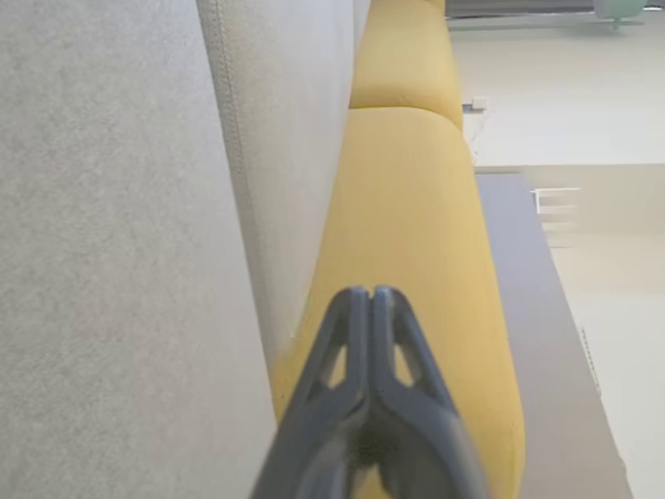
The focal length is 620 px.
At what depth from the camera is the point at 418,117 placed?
166.3 centimetres

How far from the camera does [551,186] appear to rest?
209.3 centimetres

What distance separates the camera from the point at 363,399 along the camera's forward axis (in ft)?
0.262

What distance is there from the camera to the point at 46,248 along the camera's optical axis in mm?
220

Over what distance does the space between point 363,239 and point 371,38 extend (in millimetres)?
1288

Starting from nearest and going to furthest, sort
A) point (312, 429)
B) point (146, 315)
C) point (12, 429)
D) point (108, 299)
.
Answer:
point (312, 429) → point (12, 429) → point (108, 299) → point (146, 315)

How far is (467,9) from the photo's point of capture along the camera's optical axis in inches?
145.53

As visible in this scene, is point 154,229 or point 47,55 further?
point 154,229

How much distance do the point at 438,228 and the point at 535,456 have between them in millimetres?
457

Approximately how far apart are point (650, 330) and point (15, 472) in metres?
1.870

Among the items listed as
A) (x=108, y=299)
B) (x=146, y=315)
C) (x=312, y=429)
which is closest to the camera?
(x=312, y=429)

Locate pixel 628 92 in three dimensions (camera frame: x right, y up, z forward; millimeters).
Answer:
(1254, 666, 2558)

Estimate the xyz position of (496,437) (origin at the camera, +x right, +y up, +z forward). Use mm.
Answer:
(226, -259, 843)

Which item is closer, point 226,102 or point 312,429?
point 312,429

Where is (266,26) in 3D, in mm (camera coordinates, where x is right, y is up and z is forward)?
(-68, 233, 651)

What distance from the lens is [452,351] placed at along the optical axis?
918mm

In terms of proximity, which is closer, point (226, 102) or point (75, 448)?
point (75, 448)

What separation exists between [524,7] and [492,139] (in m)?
1.846

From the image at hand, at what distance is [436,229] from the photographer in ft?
3.948

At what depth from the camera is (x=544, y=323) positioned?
1.401m

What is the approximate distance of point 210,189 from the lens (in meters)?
0.396

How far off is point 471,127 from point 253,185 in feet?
5.998

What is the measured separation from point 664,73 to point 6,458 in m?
3.147
